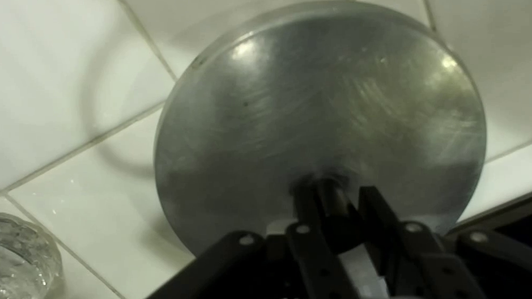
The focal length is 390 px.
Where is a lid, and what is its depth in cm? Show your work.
Location: (318, 109)
Opposite edges: (155, 137), (483, 107)
Span in the image = sqrt((483 - 155)**2 + (137 - 107)**2) = 329 px
True span ~ 13.5 cm
Distance = focal length * true span / span in the image = 390 * 13.5 / 329 = 16.0 cm
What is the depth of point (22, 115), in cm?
18.1
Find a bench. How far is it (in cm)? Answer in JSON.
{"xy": [59, 30], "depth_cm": 16.1}
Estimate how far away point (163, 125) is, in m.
0.16
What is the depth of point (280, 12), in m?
0.15
